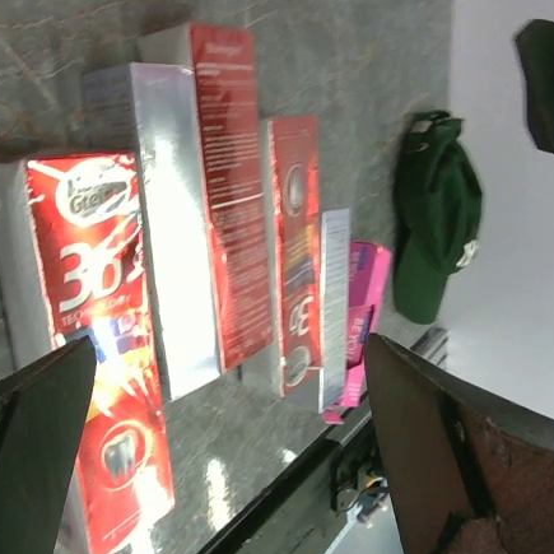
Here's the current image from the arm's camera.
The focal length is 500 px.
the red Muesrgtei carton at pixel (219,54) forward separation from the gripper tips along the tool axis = 184 mm
